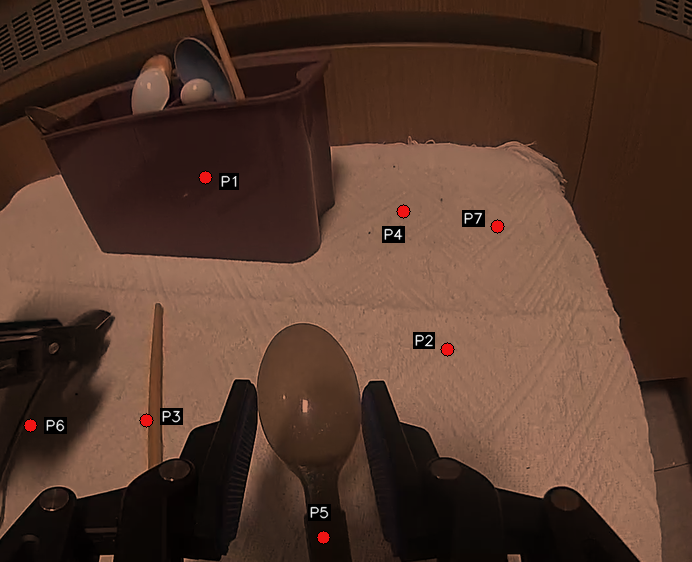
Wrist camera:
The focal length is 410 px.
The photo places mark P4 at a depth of 0.28 m.
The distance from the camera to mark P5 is 0.10 m.
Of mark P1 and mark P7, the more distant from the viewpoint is mark P7.
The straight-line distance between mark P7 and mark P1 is 0.19 m.
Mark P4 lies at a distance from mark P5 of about 0.22 m.
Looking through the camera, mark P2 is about 0.19 m away.
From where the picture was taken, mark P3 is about 0.17 m away.
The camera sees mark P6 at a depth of 0.17 m.
